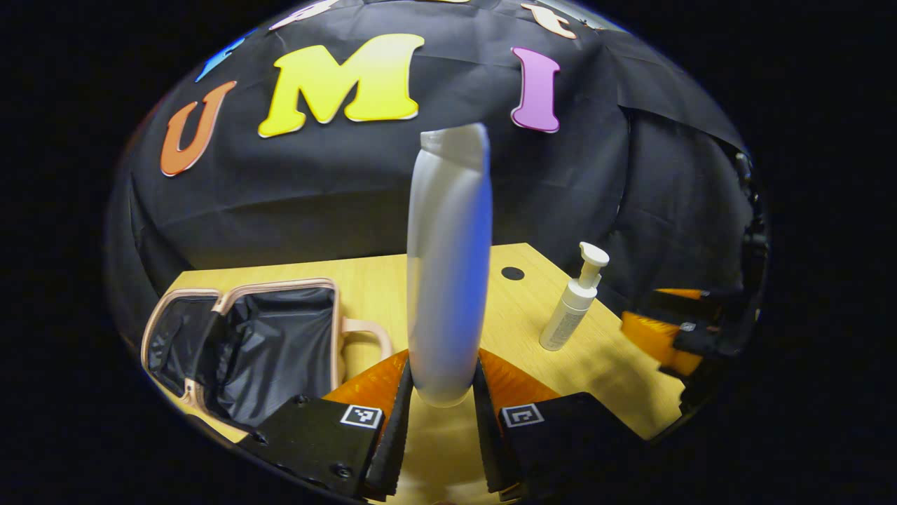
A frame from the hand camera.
Range to the white tube in centimeters?
7.7
Measured side to side, is the white tube larger than 6 cm?
nope
